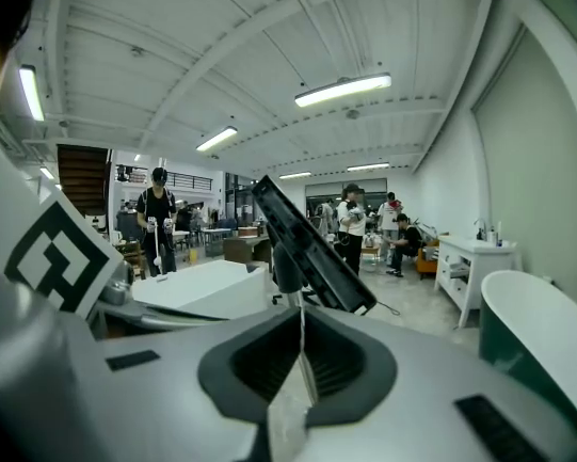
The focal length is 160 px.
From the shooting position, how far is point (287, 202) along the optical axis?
0.815 feet

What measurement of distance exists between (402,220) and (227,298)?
317.1 centimetres

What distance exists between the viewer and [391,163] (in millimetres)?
3904

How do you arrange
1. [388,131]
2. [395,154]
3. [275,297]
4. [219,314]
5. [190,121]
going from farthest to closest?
[395,154] → [388,131] → [190,121] → [275,297] → [219,314]

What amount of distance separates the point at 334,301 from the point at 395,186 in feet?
17.017

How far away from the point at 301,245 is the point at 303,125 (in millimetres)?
3195

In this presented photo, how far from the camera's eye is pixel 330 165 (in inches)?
182.09

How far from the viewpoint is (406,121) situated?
227.4 centimetres

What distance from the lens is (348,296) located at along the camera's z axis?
6.00 inches

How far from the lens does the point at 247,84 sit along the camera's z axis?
172.3 centimetres

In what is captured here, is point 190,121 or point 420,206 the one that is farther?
point 420,206

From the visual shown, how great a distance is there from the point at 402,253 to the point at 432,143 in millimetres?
2753

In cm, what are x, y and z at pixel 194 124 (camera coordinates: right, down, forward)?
(-182.6, -199.1, 251.9)

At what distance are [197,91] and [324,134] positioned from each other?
2620 mm

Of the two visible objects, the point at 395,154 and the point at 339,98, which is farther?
the point at 395,154

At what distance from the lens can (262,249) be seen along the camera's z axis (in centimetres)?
302.2

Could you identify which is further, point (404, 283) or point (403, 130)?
point (403, 130)

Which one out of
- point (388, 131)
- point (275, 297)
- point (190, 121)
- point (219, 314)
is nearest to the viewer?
point (219, 314)

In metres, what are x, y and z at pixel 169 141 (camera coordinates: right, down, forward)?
(-2.761, -1.987, 2.962)

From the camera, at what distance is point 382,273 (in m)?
2.625

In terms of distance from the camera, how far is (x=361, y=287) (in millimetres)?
148

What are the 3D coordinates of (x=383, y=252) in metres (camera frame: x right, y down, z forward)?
(2.074, 0.487, 3.180)

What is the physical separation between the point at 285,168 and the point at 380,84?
4052 millimetres
